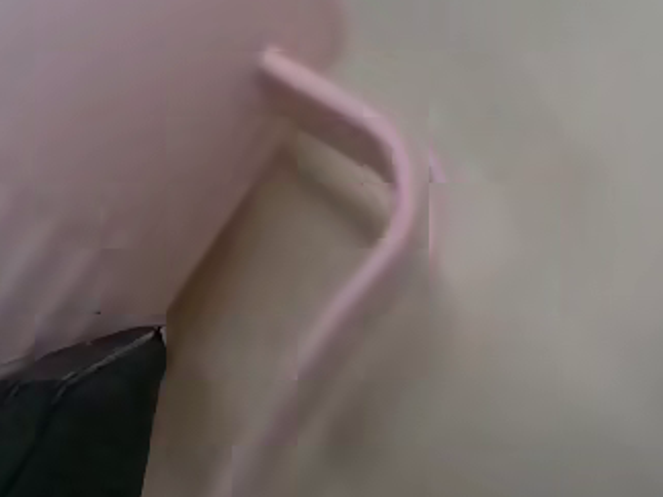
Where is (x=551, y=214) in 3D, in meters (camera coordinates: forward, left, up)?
(0.111, -0.031, 0.005)

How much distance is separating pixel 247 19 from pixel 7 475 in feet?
0.183

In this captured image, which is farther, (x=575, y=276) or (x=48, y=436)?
(x=575, y=276)

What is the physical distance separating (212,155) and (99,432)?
0.035 m

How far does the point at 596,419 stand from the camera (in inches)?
3.93

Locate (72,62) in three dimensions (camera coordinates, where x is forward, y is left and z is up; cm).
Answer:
(8.6, 2.6, 1.9)

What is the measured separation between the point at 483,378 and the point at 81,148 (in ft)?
0.185

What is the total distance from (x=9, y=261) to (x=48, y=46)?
0.022 m

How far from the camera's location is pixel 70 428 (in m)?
0.074

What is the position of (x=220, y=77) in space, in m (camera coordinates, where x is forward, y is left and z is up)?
(0.095, 0.012, 0.019)

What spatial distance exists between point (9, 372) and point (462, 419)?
0.054 meters

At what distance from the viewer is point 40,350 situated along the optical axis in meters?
0.090

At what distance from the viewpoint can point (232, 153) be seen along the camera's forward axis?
99 millimetres

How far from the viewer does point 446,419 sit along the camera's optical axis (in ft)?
0.345

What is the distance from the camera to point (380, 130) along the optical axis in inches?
3.48

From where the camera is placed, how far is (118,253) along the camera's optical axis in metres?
0.093

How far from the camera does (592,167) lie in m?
0.111

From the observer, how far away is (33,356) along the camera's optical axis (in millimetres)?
89

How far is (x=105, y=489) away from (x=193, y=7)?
0.052 metres
